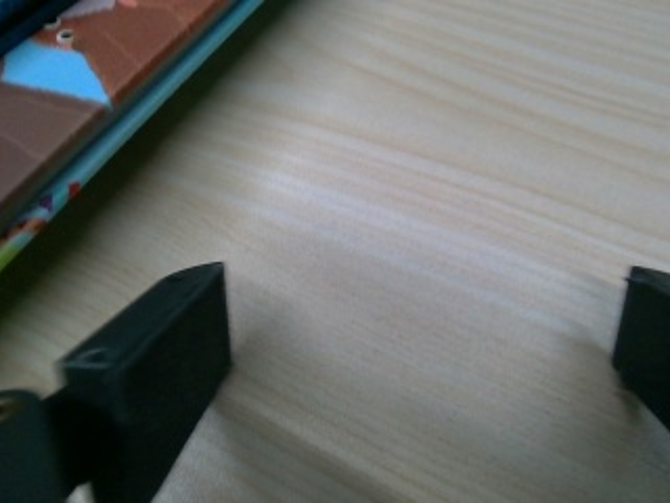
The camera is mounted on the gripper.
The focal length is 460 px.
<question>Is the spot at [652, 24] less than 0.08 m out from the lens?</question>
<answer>Nope</answer>
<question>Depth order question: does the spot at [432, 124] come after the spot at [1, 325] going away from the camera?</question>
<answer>Yep</answer>
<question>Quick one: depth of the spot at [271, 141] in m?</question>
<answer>0.131 m</answer>
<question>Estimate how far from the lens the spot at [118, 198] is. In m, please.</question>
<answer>0.125 m</answer>
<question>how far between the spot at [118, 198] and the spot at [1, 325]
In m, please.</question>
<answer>0.039 m</answer>
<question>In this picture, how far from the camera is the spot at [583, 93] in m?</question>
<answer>0.131 m</answer>
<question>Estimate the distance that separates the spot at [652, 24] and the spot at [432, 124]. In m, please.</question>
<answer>0.091 m</answer>
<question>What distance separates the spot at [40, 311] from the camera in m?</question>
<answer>0.110 m</answer>
